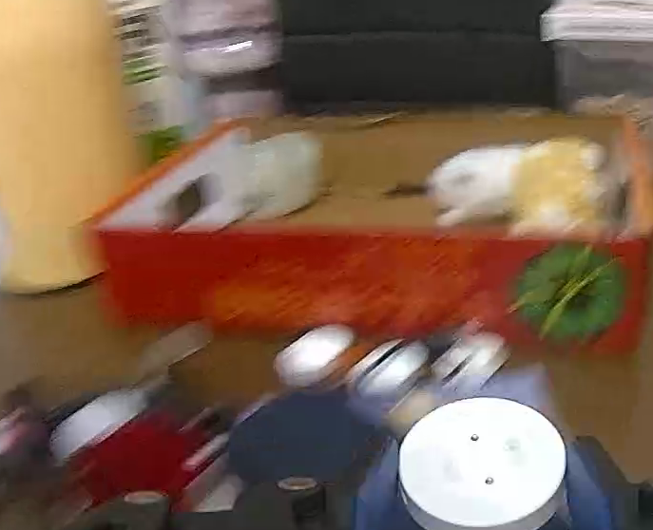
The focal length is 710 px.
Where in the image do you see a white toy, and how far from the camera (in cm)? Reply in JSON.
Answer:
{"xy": [477, 192], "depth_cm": 47.4}

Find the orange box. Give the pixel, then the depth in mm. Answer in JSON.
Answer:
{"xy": [382, 276], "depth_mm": 353}

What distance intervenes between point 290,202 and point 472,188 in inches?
5.85

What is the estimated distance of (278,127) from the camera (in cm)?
57.6

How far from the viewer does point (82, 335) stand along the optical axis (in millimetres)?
434

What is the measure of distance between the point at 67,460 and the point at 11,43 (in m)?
0.281

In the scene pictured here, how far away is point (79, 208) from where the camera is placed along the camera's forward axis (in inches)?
19.05

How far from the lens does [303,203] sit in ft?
1.826

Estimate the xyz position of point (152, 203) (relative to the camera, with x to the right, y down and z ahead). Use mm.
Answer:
(-120, -41, 475)

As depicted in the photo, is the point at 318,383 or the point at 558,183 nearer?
the point at 318,383

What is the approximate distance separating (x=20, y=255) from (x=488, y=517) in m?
0.462

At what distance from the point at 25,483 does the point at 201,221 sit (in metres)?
0.264

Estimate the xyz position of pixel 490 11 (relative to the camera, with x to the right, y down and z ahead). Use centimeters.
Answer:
(12.6, -20.5, 53.5)

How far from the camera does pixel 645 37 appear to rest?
457 mm

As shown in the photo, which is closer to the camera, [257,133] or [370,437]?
[370,437]

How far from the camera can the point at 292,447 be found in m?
0.258

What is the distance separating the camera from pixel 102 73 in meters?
0.473

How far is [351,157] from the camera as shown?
22.35 inches

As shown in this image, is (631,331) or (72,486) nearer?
(72,486)
